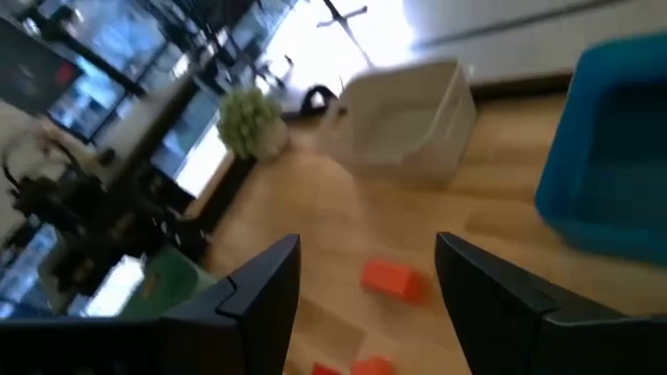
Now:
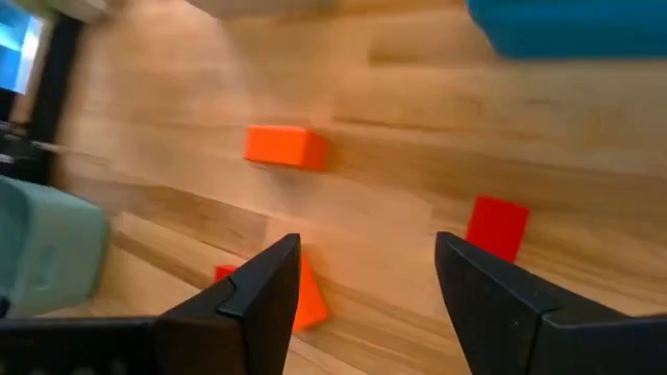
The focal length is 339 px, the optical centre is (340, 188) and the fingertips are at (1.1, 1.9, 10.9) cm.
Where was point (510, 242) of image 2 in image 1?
out of view
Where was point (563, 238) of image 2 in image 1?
out of view
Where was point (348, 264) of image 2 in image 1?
out of view
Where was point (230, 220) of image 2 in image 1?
[334, 327]
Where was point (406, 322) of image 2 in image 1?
out of view
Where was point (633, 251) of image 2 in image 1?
out of view
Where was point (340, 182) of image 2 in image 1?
[429, 317]
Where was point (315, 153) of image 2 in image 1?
[415, 288]
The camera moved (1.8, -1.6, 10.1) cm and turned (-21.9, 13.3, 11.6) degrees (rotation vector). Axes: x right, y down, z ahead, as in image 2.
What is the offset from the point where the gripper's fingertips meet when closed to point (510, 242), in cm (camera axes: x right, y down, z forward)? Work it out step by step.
Same point in image 1: out of view, so can't triangulate
Estimated depth: about 20.4 cm
Right of the camera = (x - centre x) * depth / focal length = (510 - 340) * 20.4 / 339 = 10.2 cm
Down from the camera = (y - centre y) * depth / focal length = (242 - 188) * 20.4 / 339 = 3.2 cm
Offset = (right, down, depth) - fingertips = (10.2, 3.2, 20.4) - (1.1, 1.9, 10.9) = (9.1, 1.3, 9.5) cm
Between the fingers? no
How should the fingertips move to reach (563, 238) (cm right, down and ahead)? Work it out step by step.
Same point in image 1: out of view, so can't triangulate
Estimated depth: about 19.4 cm
Right of the camera = (x - centre x) * depth / focal length = (563 - 340) * 19.4 / 339 = 12.8 cm
Down from the camera = (y - centre y) * depth / focal length = (238 - 188) * 19.4 / 339 = 2.9 cm
Offset = (right, down, depth) - fingertips = (12.8, 2.9, 19.4) - (1.1, 1.9, 10.9) = (11.7, 1.0, 8.5) cm
Between the fingers? no
